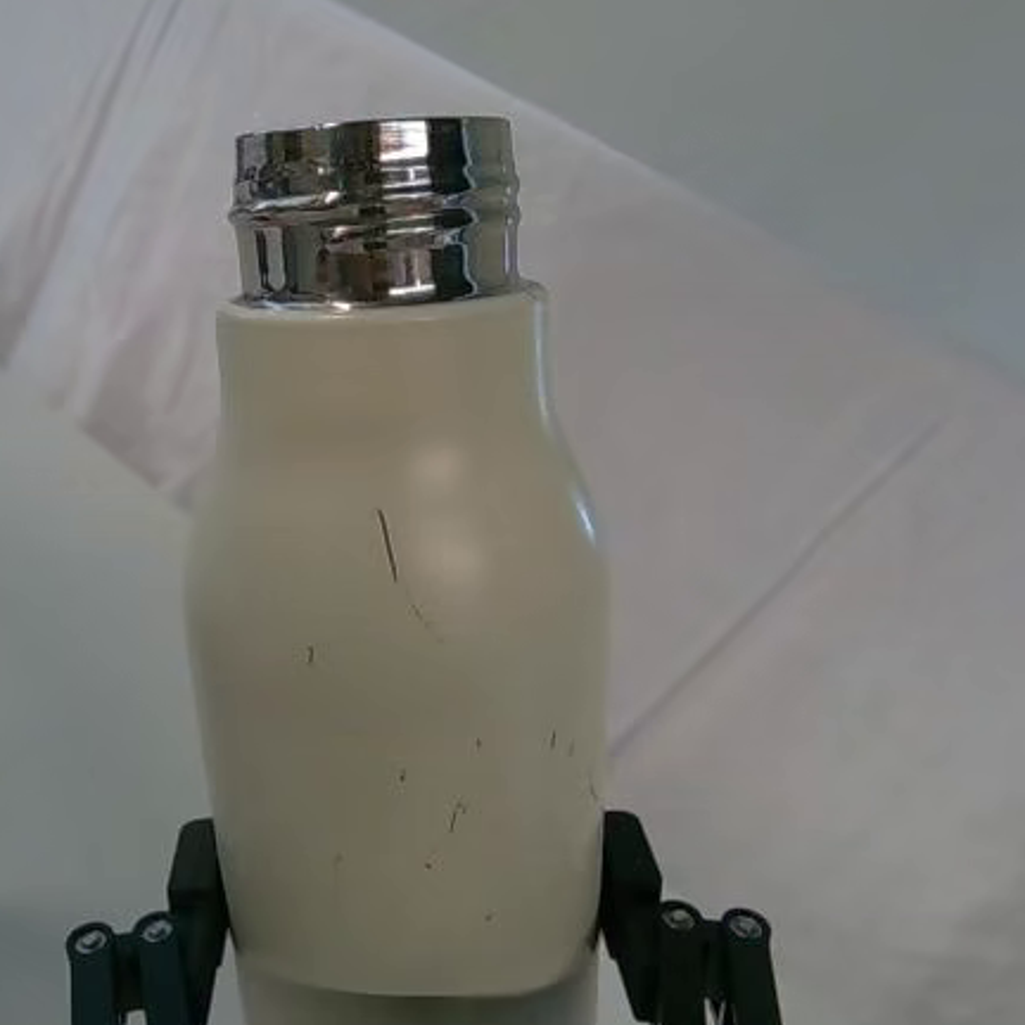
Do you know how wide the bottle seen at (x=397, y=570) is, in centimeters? approximately 6.1 centimeters
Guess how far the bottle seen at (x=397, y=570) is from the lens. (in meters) approximately 0.122 meters
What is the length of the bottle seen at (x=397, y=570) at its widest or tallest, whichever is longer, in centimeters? approximately 12.5 centimeters
